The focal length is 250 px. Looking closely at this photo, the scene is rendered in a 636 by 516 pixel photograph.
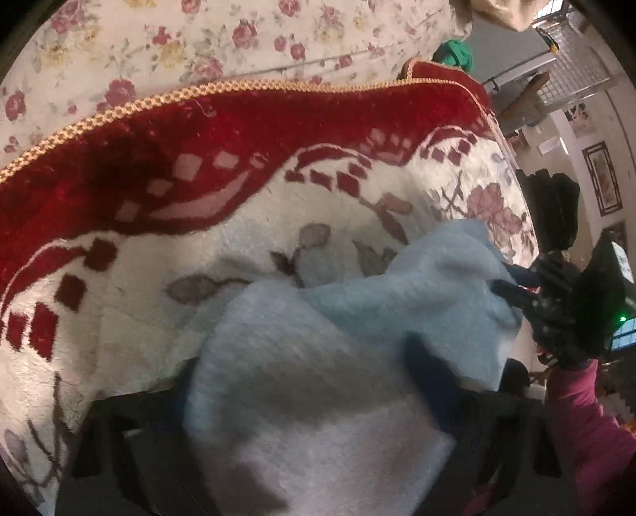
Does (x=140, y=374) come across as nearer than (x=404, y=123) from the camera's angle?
Yes

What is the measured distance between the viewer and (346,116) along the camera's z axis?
279 mm

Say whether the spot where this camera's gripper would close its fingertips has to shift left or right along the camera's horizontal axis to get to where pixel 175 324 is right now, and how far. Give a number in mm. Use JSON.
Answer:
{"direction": "left", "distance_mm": 77}

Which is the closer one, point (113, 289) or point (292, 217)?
point (113, 289)

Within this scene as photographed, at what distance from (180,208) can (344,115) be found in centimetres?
24.6

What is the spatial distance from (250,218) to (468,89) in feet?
1.746

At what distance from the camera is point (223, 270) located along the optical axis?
140 mm

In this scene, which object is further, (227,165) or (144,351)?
(227,165)

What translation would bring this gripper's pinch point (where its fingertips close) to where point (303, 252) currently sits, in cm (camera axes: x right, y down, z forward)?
(-0.9, -4.4, 3.4)

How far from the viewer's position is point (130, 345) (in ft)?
0.324

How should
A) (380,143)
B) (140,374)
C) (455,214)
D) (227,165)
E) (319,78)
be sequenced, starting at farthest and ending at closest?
(455,214) > (380,143) > (319,78) > (227,165) > (140,374)

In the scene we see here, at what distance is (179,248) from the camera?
13.3 cm

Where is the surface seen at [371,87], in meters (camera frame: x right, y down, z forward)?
(0.082, -0.273, 0.291)

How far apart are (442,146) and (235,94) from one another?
12.96 inches

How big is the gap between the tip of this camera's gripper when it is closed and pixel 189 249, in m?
0.091

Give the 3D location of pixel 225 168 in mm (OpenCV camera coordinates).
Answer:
(-69, -75, 166)

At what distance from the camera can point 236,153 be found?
17.5cm

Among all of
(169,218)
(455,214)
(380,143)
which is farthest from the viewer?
(455,214)

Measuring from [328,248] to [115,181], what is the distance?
0.548 ft

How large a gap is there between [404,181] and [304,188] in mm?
167

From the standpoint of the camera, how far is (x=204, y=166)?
0.524 ft

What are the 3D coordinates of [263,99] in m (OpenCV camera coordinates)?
(-0.052, -0.164, 0.193)

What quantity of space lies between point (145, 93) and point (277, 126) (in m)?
0.132

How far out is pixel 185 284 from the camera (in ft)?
0.415

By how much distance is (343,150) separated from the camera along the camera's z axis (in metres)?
0.253

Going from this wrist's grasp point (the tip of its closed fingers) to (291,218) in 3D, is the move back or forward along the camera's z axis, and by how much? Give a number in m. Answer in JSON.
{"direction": "forward", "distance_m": 0.042}

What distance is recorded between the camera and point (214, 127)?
0.557 ft
